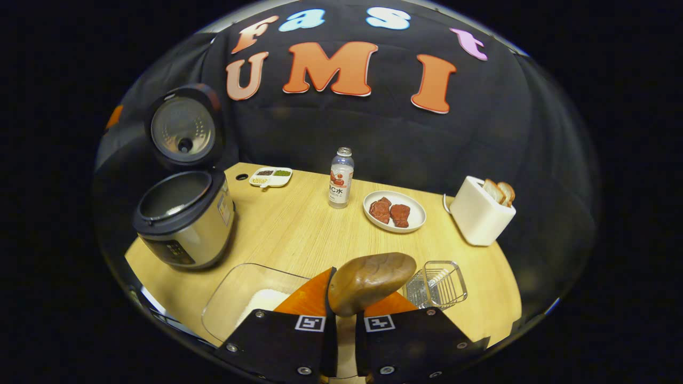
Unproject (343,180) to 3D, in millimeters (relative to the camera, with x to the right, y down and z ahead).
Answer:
(4, -47, 462)

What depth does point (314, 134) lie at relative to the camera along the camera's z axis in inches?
26.05

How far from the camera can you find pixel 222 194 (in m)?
0.288

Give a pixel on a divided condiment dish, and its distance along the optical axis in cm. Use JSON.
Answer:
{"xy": [271, 176], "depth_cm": 62.7}

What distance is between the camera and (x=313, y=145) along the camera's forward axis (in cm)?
69.3

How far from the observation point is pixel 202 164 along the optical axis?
28.8 centimetres

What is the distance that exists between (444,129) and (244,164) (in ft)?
3.120

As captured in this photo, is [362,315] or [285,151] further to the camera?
[285,151]

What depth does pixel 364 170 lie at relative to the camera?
725mm

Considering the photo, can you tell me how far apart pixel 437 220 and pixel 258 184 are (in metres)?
0.655

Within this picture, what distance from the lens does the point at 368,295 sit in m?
0.073

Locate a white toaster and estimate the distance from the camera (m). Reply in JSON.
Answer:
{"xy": [479, 213], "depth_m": 0.371}

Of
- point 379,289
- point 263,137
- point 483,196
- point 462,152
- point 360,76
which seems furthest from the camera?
point 263,137

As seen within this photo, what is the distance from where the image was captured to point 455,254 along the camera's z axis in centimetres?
37.2

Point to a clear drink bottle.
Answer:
(340, 177)

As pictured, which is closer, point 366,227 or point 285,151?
point 366,227

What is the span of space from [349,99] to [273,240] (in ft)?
1.958

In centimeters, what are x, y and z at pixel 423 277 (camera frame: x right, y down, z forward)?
(13.4, 15.4, 22.7)

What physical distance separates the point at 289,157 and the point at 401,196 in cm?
52.2

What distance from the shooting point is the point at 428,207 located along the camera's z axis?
0.583m
